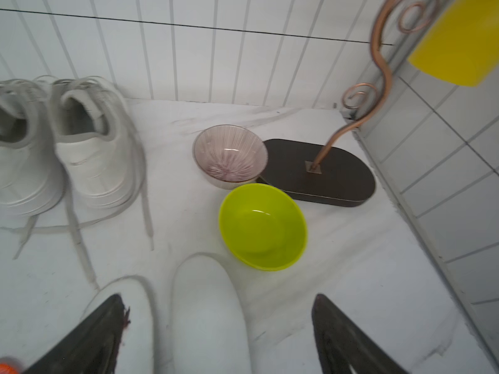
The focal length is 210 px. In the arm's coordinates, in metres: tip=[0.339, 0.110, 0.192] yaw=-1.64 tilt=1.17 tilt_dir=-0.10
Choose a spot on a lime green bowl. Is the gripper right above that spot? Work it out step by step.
Lime green bowl: at (262, 227)
Going straight down, the gripper lands at: (209, 345)
Offset right in the image ≈ 0.074 m
Offset up in the image ≈ 0.135 m
Image right, in the arm's axes = (cos(yaw), sin(yaw)) = (cos(-1.64), sin(-1.64)) = (-0.069, -0.998)
Image up, in the arm's axes = (-sin(yaw), cos(yaw)) = (0.998, -0.069)
Move = offset right × image right + offset up × image up = 0.074 × (-0.069, -0.998) + 0.135 × (0.998, -0.069) = (0.130, -0.083) m
Goal = tip + move = (0.339, 0.110) + (0.130, -0.083) = (0.469, 0.027) m
Length of the move = √(0.130² + (-0.083)²) = 0.154 m
Lined up (within 0.02 m)? 0.154 ≥ 0.02, so no
